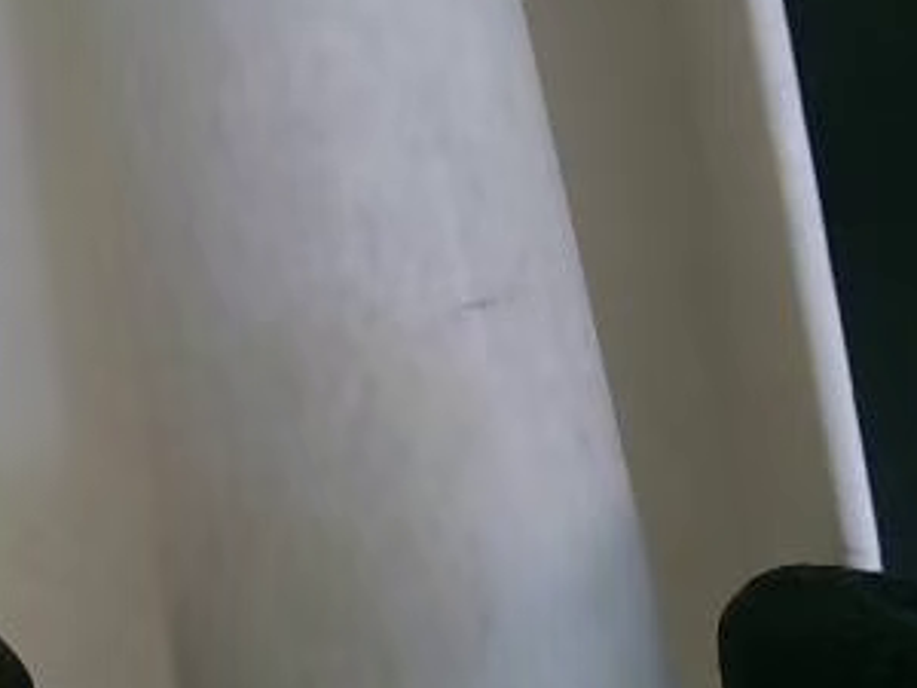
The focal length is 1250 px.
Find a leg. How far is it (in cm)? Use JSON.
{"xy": [386, 503], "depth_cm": 9.4}
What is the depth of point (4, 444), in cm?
14.3
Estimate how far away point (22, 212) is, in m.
0.139
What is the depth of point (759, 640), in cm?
9.5
